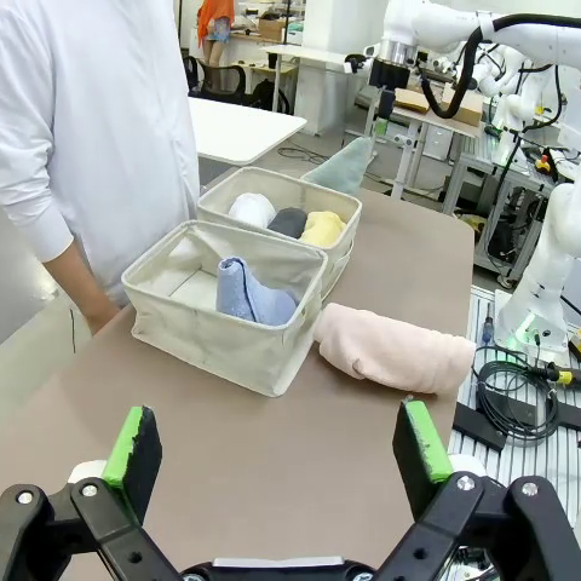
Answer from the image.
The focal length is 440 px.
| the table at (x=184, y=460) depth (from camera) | 557 millimeters |
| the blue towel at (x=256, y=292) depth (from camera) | 628 millimeters |
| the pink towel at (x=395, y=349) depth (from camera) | 639 millimeters |
